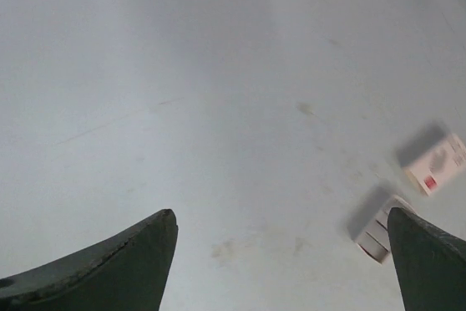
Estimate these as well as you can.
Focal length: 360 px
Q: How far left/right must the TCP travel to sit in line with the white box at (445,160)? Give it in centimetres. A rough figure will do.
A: Looks like 14 centimetres to the right.
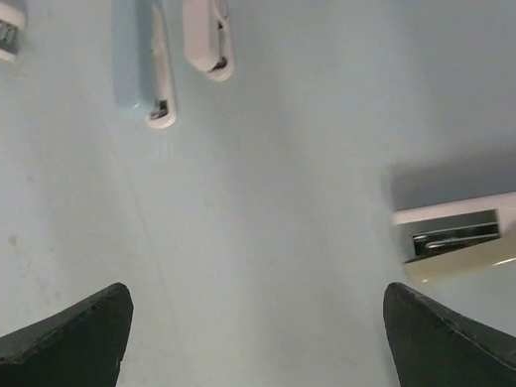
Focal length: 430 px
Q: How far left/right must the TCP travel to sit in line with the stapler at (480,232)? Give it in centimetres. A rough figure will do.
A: Looks like 14 centimetres to the right.
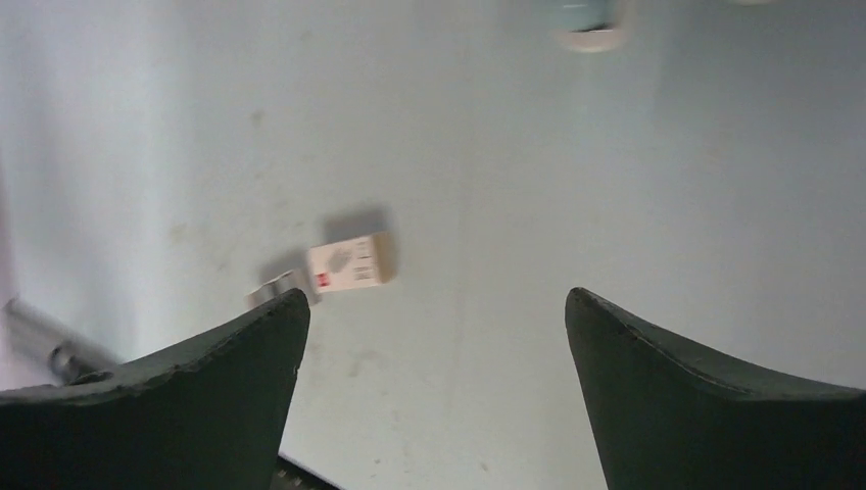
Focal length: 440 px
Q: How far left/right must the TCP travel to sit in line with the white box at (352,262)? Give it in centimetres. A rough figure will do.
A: Looks like 5 centimetres to the left.
